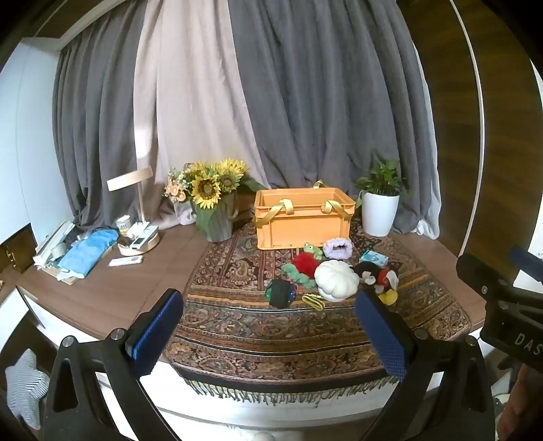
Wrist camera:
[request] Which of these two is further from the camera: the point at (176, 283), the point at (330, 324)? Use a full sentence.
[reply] Comparing the point at (330, 324) and the point at (176, 283), the more distant object is the point at (176, 283).
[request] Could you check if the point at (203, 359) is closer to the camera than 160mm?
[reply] No
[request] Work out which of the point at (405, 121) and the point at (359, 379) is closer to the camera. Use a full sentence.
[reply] For the point at (405, 121) versus the point at (359, 379), closer to the camera is the point at (359, 379).
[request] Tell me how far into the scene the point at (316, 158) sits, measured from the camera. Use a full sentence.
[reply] The point at (316, 158) is at a depth of 733mm.
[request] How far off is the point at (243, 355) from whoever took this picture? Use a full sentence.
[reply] The point at (243, 355) lies at roughly 313mm from the camera.
